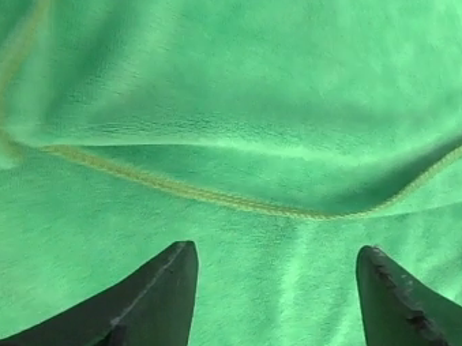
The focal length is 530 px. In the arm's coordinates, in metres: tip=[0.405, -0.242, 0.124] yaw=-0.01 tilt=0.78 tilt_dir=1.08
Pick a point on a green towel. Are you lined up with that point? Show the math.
Green towel: at (282, 66)
Spot straight below the gripper: (183, 195)
Gap right in the picture ≈ 0.046 m
Gap up in the picture ≈ 0.058 m
Picture right, in the arm's axes = (cos(yaw), sin(yaw)) = (cos(-0.01), sin(-0.01)) = (1.000, -0.010)
Picture up, in the arm's axes = (-sin(yaw), cos(yaw)) = (0.010, 1.000)
Move = gap right × picture right + gap up × picture up = 0.046 × (1.000, -0.010) + 0.058 × (0.010, 1.000) = (0.047, 0.058) m
New position = tip + move = (0.405, -0.242) + (0.047, 0.058) = (0.452, -0.184) m
Length of the move = √(0.047² + 0.058²) = 0.075 m
Lined up (within 0.02 m)? 0.075 ≥ 0.02, so no
